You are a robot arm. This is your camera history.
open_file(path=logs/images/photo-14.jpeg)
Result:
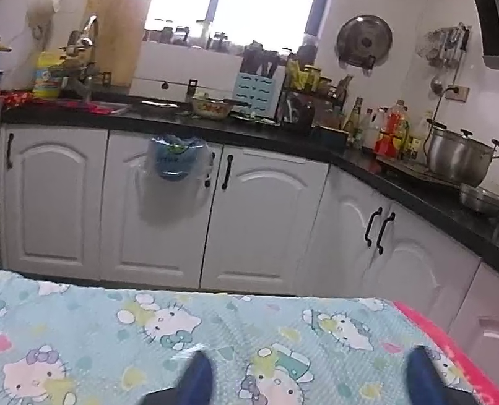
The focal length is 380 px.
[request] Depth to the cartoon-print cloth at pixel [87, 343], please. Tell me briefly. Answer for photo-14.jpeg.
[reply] About 0.42 meters.
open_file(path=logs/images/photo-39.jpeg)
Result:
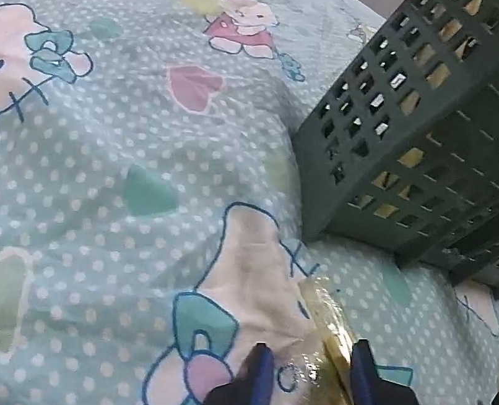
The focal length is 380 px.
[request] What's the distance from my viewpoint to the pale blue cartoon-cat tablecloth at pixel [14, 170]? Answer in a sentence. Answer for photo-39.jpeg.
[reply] Its depth is about 0.11 meters.
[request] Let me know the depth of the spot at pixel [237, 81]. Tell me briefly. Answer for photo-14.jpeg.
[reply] Maybe 1.80 meters.
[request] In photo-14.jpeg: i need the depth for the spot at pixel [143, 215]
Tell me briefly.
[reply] Roughly 1.37 meters.
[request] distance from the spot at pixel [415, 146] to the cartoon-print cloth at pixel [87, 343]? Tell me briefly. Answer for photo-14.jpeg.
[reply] Just about 1.59 meters.
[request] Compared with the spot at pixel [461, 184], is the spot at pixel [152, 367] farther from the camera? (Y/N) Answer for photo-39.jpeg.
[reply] N.
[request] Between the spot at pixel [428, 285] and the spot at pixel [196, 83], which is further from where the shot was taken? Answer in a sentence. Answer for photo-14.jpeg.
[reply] The spot at pixel [196, 83] is the farther one.
